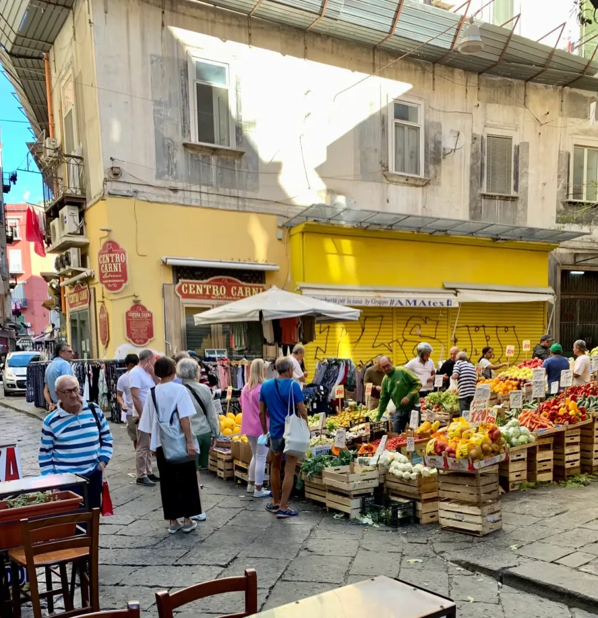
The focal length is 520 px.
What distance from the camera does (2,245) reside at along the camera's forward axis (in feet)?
127

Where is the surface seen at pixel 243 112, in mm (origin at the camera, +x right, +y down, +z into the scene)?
(-1289, -4562, 12188)

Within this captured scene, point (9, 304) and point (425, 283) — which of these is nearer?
point (425, 283)

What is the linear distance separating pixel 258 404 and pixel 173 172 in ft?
23.2

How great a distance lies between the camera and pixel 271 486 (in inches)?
241

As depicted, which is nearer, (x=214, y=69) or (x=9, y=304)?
(x=214, y=69)

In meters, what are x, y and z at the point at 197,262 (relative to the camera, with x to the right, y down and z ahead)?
(-2.21, -1.01, 11.45)

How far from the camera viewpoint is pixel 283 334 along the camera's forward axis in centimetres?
979

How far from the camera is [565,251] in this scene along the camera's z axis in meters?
16.8

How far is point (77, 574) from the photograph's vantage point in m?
4.22

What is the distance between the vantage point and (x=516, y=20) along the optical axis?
1429 cm

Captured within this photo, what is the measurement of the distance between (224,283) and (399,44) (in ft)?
25.7

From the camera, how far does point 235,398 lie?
9.69m

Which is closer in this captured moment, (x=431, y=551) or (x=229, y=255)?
(x=431, y=551)

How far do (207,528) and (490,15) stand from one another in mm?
15552

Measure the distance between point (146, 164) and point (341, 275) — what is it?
206 inches

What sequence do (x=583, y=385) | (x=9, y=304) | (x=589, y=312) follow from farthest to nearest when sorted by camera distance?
(x=9, y=304) > (x=589, y=312) > (x=583, y=385)

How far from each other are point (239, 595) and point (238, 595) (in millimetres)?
10

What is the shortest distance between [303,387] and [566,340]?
11.0m

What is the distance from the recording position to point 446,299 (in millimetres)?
14250

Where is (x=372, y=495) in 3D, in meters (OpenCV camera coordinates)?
(0.79, 2.00, 5.63)

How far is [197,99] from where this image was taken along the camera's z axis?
11.7 metres

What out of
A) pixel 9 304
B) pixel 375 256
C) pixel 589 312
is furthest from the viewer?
pixel 9 304
